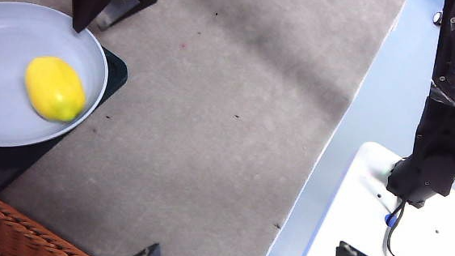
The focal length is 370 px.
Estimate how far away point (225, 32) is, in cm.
57.3
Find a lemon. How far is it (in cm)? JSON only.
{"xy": [53, 84], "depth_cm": 39.6}
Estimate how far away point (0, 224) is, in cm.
32.6
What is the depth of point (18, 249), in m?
0.340
